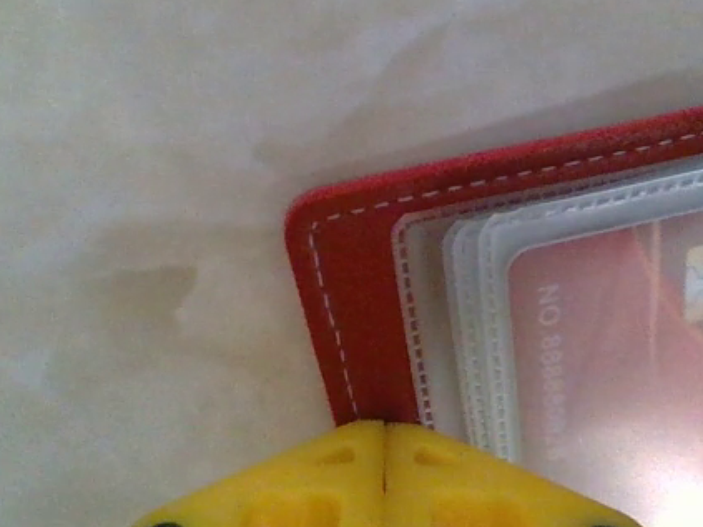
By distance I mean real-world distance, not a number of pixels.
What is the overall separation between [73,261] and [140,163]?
15 mm

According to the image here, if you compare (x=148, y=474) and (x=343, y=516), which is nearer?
(x=343, y=516)

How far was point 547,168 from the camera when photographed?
80 mm

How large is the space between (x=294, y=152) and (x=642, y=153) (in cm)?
4.4

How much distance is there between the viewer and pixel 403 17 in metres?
0.073

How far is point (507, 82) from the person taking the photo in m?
0.078

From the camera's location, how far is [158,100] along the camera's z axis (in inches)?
2.89

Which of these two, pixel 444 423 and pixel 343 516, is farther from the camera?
pixel 444 423

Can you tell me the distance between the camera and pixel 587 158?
8.0 cm

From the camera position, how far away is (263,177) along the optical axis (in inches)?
3.11

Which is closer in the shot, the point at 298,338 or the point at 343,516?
the point at 343,516

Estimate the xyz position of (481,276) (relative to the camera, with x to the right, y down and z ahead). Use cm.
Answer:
(1.6, 0.2, 8.0)

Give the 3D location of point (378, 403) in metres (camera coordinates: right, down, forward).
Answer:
(0.004, 0.019, 0.090)

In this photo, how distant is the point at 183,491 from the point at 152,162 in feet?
0.162

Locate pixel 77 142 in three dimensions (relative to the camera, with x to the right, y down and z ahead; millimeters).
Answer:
(-31, -14, 74)

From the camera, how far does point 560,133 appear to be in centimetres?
8.2

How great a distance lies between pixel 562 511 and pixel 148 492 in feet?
0.193

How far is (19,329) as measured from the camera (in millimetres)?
83

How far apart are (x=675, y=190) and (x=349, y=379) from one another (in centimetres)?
4.8

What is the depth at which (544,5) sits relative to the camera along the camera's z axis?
75 millimetres

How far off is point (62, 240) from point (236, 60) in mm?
30
